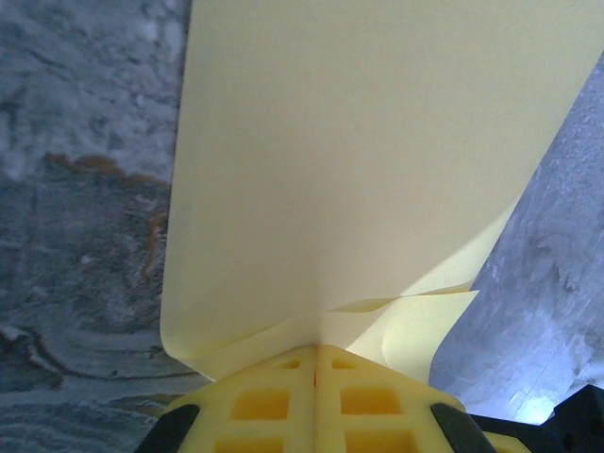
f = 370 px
Q: Depth to point x=383, y=110, please. (Unit: cm)
A: 7.2 centimetres.
Q: between point x=485, y=83 and point x=202, y=307 which is further from camera
A: Point x=485, y=83.
Q: Point x=525, y=416 — depth? (Unit: cm)
A: 39.1 centimetres.
Q: Camera-to-point x=243, y=386 range? (Unit: cm)
A: 7.0 centimetres.
Q: How far from the camera would you say point x=238, y=359 is? (Unit: cm)
A: 7.8 centimetres.
